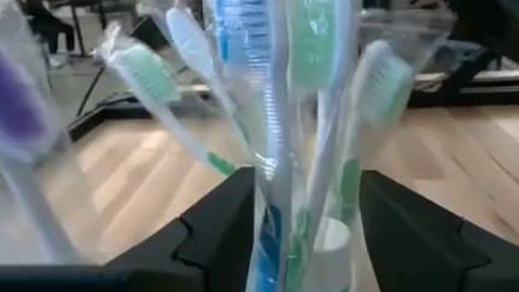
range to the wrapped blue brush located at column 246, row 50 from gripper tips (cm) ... 4.3
